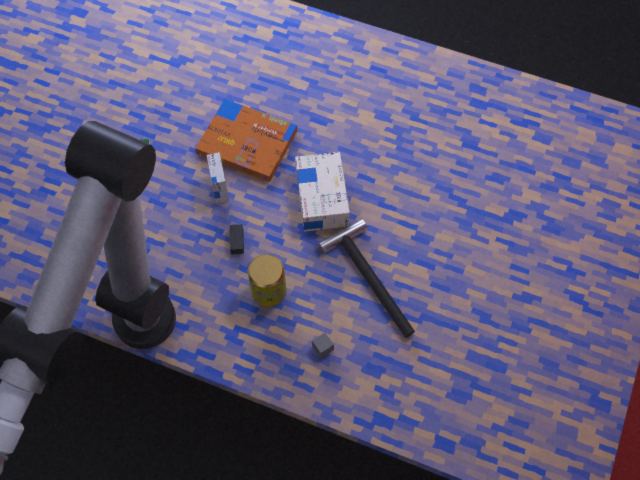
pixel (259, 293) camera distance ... 1.78 m
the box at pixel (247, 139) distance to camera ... 1.99 m
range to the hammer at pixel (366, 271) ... 1.84 m
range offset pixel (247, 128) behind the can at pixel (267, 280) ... 0.26 m
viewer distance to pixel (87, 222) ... 1.37 m
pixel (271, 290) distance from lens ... 1.76 m
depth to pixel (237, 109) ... 2.03 m
